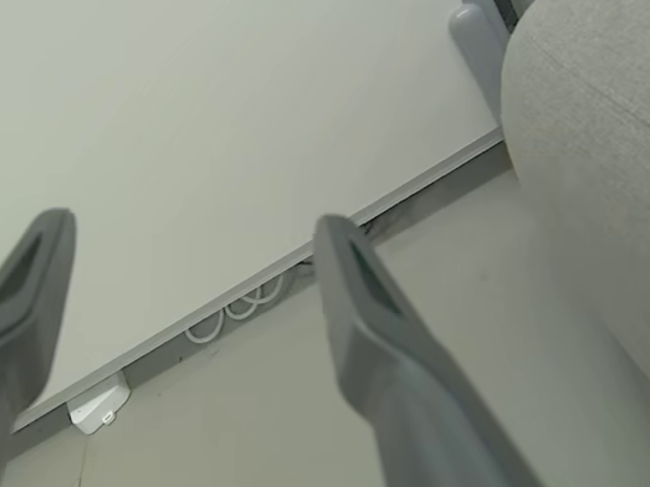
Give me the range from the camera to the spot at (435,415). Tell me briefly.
Maybe 0.072 m.

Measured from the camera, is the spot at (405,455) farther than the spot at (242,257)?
No.

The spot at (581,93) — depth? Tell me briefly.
It's 0.360 m away.

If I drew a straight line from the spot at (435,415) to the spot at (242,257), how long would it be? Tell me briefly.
Looks like 0.741 m.

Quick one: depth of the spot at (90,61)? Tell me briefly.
Roughly 0.604 m.

